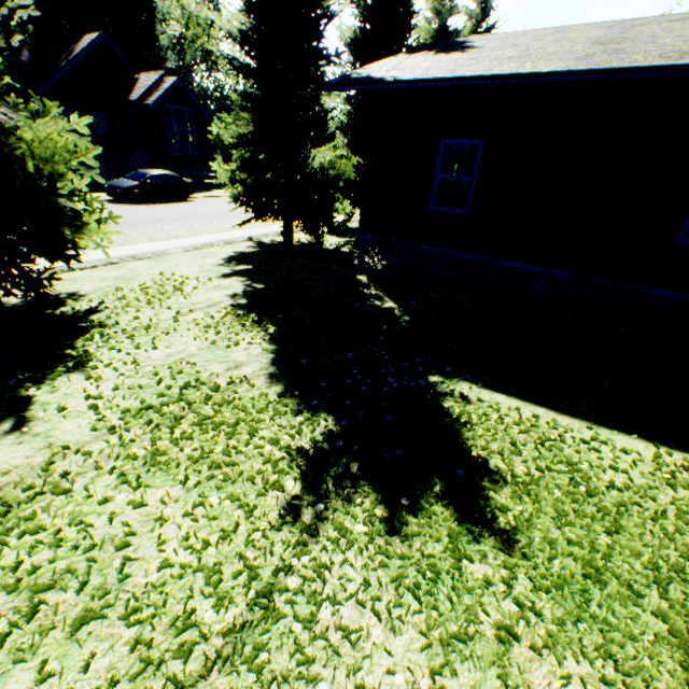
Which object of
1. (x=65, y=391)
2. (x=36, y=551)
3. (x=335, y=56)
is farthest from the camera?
(x=335, y=56)

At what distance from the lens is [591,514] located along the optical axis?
3326 millimetres

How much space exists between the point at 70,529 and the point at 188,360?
2744mm

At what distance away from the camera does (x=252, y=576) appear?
270 cm

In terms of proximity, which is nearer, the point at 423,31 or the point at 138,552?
the point at 138,552

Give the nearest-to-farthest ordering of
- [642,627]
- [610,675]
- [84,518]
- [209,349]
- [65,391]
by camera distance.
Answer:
[610,675] → [642,627] → [84,518] → [65,391] → [209,349]

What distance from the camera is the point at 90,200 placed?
7.07m

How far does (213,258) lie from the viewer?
1070 cm

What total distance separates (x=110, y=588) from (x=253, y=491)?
1249 mm

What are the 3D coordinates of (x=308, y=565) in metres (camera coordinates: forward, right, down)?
(2.82, -0.30, 1.81)

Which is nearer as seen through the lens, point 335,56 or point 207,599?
point 207,599

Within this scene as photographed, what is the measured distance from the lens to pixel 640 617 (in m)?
2.59

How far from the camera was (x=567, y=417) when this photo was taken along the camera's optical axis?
186 inches

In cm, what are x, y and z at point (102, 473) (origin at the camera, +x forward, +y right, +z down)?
(346, -243, 129)

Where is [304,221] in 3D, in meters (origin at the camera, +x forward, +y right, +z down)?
(11.79, -1.38, -4.22)

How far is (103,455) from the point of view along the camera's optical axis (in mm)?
3684

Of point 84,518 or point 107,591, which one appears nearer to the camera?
point 107,591

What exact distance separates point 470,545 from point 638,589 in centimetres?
130

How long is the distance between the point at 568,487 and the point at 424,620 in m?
2.15

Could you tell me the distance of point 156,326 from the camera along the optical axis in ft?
20.7

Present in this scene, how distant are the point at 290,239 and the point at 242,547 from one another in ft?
38.0

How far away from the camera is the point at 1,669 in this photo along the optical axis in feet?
7.08

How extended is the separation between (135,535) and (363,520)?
197cm
